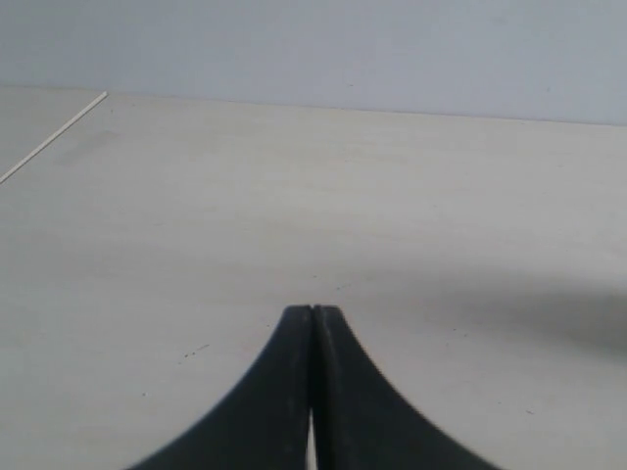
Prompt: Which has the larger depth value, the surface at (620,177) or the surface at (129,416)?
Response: the surface at (620,177)

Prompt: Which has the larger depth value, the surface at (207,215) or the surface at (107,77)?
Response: the surface at (107,77)

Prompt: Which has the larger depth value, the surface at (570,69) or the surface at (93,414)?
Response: the surface at (570,69)

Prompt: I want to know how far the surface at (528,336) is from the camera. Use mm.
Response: 344 mm

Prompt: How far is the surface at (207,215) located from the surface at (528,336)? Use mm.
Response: 289 mm

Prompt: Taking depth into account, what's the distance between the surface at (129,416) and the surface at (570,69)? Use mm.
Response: 617 mm

